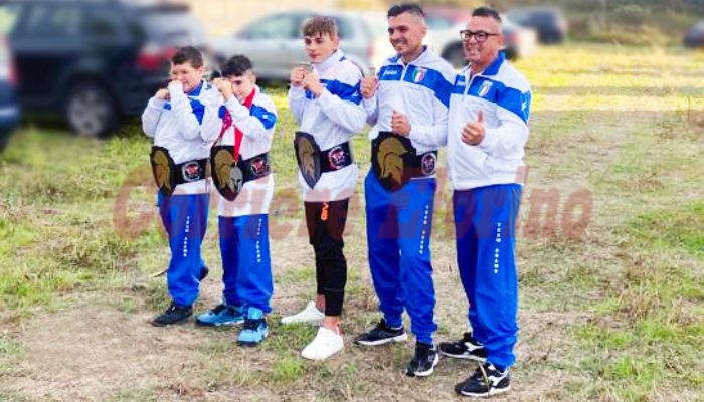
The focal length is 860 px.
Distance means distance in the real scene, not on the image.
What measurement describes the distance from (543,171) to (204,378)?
5.30 m

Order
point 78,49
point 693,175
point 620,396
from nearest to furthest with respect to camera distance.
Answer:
1. point 78,49
2. point 620,396
3. point 693,175

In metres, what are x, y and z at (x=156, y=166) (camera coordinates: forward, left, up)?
(4.61, 1.05, 0.19)

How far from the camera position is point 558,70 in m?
6.20

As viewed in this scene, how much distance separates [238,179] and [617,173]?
5088 mm

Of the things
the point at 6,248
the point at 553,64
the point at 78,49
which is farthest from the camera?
the point at 6,248

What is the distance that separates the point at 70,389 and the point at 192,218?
1109 mm

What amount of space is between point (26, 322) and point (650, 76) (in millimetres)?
9060

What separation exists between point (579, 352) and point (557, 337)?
0.21 metres

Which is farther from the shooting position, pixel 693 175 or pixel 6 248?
pixel 693 175

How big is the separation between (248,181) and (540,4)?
75.0 inches

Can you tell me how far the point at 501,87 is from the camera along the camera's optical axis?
11.9 ft

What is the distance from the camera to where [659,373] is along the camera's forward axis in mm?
4070

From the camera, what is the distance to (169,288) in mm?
4797

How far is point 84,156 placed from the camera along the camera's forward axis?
2529mm

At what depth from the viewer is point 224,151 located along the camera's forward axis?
4395mm

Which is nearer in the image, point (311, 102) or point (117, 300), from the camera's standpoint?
point (311, 102)

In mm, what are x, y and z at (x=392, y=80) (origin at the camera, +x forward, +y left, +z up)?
(4000, -189, 558)

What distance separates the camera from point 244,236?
442cm

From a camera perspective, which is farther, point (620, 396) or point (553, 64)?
point (553, 64)

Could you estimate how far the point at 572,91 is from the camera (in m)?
11.4

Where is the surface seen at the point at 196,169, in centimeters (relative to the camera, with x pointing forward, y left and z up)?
(459, 83, 17)

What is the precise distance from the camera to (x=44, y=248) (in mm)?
6074
